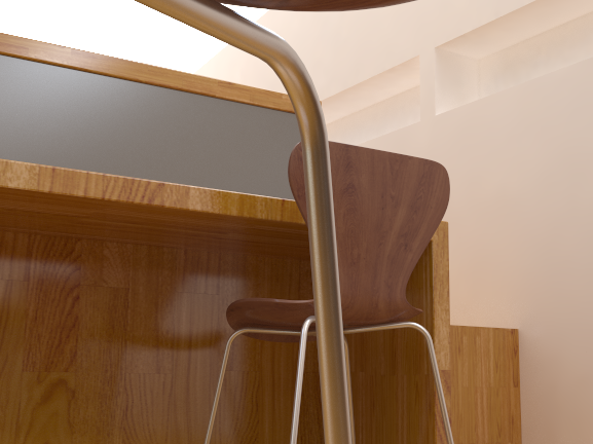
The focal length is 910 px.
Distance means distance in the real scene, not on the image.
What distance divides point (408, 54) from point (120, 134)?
1569 millimetres

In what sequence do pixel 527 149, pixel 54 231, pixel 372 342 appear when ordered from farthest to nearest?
1. pixel 527 149
2. pixel 372 342
3. pixel 54 231

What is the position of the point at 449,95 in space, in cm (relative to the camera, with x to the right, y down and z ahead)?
(57, -47, 336)

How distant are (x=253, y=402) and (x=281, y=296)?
28 centimetres

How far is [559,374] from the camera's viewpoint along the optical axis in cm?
268

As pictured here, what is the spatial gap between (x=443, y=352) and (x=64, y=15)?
5.85 m

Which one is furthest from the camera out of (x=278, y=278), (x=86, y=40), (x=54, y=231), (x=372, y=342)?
(x=86, y=40)

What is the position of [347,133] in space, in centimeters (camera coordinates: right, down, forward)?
(24, -41, 417)

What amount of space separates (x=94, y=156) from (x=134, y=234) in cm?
27

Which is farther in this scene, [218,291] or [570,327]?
[570,327]

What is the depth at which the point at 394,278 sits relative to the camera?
1.80 metres

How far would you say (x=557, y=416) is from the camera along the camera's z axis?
8.75 feet

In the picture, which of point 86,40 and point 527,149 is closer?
point 527,149

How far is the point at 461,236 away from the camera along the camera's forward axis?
3.11 m

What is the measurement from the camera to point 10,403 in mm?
1955

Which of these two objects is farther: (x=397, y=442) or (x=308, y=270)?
(x=308, y=270)

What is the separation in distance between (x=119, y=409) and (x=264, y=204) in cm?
62

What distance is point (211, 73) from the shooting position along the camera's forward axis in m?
4.97

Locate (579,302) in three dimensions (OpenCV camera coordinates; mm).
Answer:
(829, 237, 2646)

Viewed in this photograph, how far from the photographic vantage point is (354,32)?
382cm

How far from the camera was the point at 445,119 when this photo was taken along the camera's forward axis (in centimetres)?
325

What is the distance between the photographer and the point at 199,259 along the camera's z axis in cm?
224

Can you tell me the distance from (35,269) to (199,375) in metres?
0.47
